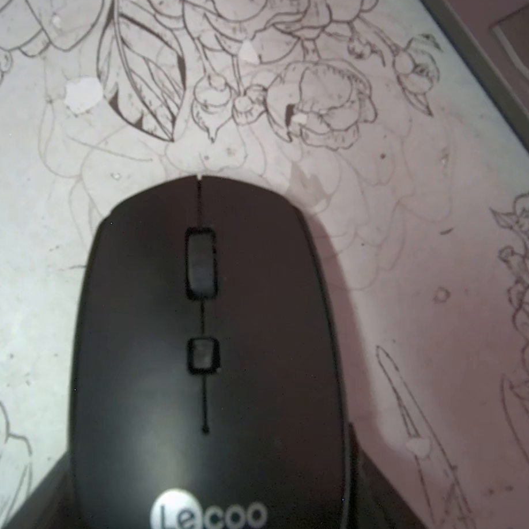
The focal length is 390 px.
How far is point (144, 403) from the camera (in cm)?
7.8
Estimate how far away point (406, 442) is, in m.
0.099
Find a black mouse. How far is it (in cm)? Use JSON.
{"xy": [211, 476], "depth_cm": 7.4}
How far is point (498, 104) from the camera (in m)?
0.112
